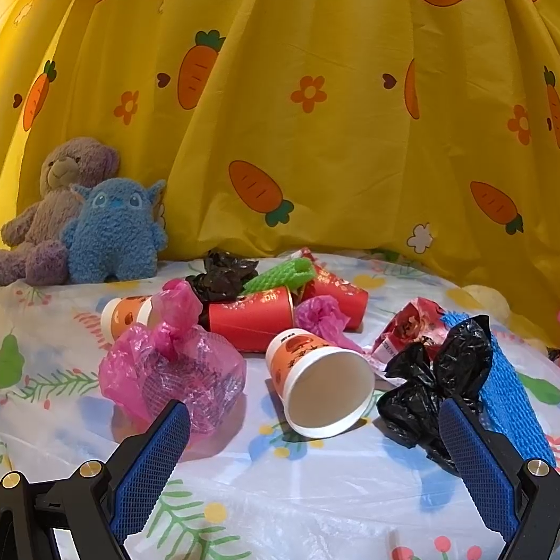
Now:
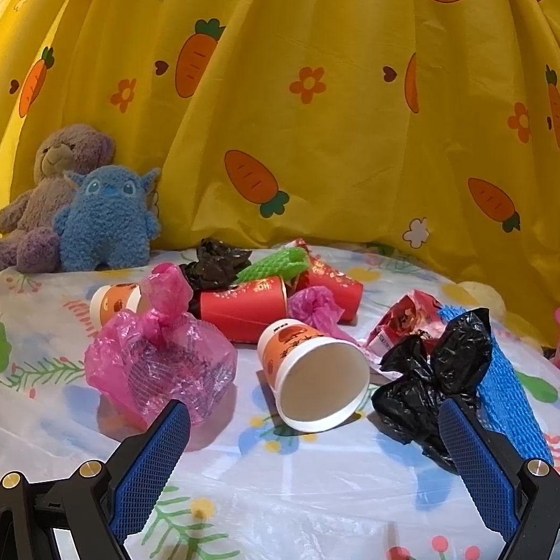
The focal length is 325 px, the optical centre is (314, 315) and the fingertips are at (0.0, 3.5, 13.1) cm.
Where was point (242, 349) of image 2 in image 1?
[251, 359]
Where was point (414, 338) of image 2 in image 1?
[417, 345]
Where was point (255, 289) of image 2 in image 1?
[262, 300]
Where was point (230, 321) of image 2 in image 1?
[238, 332]
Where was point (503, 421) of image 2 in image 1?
[505, 424]
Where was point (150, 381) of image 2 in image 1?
[163, 392]
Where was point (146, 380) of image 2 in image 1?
[159, 392]
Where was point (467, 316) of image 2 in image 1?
[467, 324]
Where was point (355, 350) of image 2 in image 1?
[359, 359]
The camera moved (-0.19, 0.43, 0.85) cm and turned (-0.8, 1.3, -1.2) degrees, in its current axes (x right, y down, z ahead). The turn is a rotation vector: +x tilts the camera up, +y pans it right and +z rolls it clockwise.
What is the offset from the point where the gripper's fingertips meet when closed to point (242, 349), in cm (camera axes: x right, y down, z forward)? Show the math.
Same point in image 1: (251, 359)
Lens distortion: small
With the camera's turn undone = (251, 359) rotated by (0.8, -1.3, 1.2) degrees = (243, 353)
Shift in y = 353 − 349 = 4 px, too small to triangulate
Depth by eye ≈ 31.8 cm
Right of the camera ≈ -7.2 cm
Down from the camera ≈ 3.5 cm
Offset = (right, down, depth) − fingertips = (-7.2, 3.5, 31.8) − (0.0, 3.5, 13.1) = (-7.2, 0.0, 18.7) cm
Between the fingers? no
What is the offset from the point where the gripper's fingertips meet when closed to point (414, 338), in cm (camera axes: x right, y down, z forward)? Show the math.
Same point in image 1: (417, 345)
Lens distortion: small
With the camera's turn undone = (417, 345) rotated by (0.8, -1.3, 1.2) degrees = (408, 342)
Shift in x = 408 − 414 = -6 px, too small to triangulate
Depth by eye ≈ 22.8 cm
Right of the camera ≈ 7.2 cm
Down from the camera ≈ 1.7 cm
Offset = (right, down, depth) − fingertips = (7.2, 1.7, 22.8) − (0.0, 3.5, 13.1) = (7.2, -1.8, 9.7) cm
Between the fingers? no
